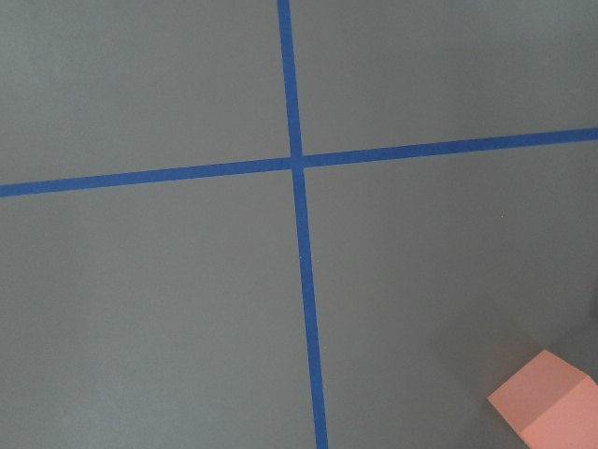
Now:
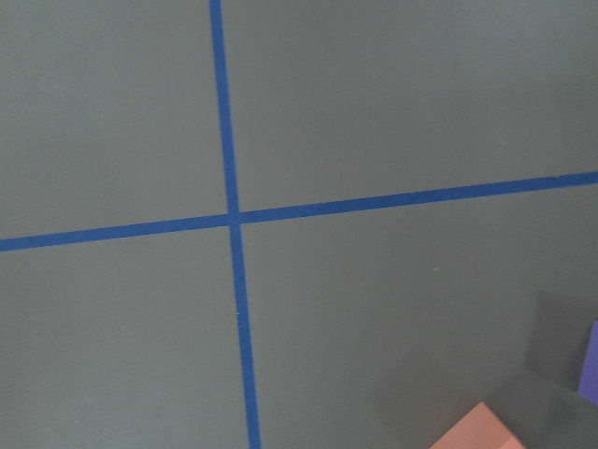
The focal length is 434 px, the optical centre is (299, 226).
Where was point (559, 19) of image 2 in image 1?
out of view
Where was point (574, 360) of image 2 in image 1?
out of view
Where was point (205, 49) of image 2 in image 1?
out of view
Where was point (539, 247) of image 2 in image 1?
out of view
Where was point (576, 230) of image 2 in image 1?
out of view
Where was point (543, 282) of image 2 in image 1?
out of view
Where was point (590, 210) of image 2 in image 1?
out of view
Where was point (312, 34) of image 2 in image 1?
out of view
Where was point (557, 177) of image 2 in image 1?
out of view
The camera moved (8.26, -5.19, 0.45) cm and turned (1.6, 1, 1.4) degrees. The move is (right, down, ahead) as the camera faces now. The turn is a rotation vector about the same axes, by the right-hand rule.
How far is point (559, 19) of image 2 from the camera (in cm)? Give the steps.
In image 1: out of view, so can't triangulate
Depth ≈ 35.3 cm
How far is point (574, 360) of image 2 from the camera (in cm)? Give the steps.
In image 1: out of view, so can't triangulate
Depth ≈ 35.2 cm
